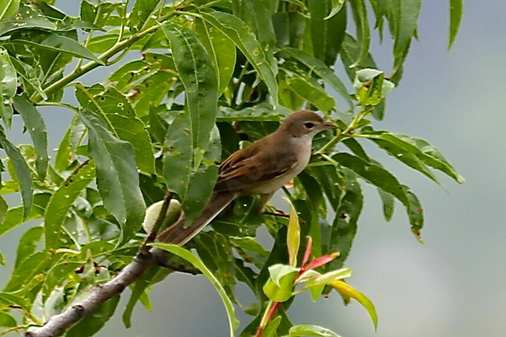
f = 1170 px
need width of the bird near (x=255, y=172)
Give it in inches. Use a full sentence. Edge to edge, the bird near (x=255, y=172) spans 1.6 inches.
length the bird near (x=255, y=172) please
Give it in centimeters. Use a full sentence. The longest side of the bird near (x=255, y=172) is approximately 14.9 centimeters.
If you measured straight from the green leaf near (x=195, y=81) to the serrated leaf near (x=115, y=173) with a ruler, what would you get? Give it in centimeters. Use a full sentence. The vector from the green leaf near (x=195, y=81) to the serrated leaf near (x=115, y=173) has a length of 7.5 centimeters.
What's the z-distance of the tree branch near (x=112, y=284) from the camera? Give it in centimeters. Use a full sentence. From the lens, the tree branch near (x=112, y=284) is about 72.4 centimeters away.
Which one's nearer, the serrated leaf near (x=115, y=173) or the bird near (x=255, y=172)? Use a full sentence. Of the bird near (x=255, y=172) and the serrated leaf near (x=115, y=173), the one nearer the lens is the serrated leaf.
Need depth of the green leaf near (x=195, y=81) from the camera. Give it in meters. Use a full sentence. The range from the camera to the green leaf near (x=195, y=81) is 0.684 meters.
